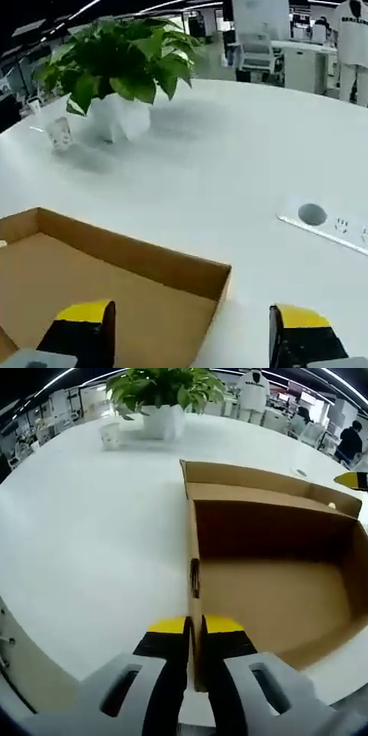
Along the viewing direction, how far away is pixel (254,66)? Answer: Its depth is about 2.72 m.
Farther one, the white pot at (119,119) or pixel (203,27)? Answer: Probably pixel (203,27).
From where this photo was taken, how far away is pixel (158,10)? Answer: 4.87 m from the camera.
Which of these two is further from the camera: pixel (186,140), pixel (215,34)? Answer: Pixel (215,34) lies farther out.
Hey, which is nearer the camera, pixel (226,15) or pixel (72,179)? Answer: Closer: pixel (72,179)
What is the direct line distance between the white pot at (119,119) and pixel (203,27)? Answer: Close to 5.82 m.
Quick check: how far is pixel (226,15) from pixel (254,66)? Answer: Estimated: 3.06 m.
